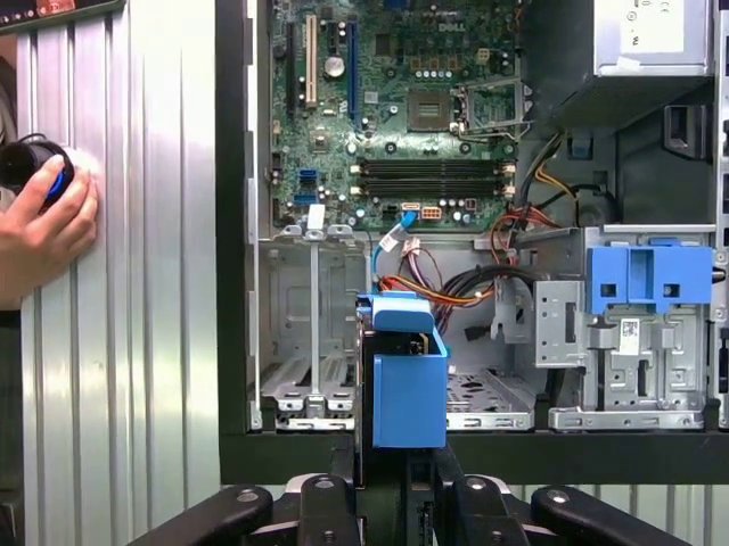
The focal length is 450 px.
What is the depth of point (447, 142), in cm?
45.1
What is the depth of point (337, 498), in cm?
10.2
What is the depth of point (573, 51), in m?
0.339
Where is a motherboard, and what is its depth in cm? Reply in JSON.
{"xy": [399, 93], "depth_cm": 45.0}
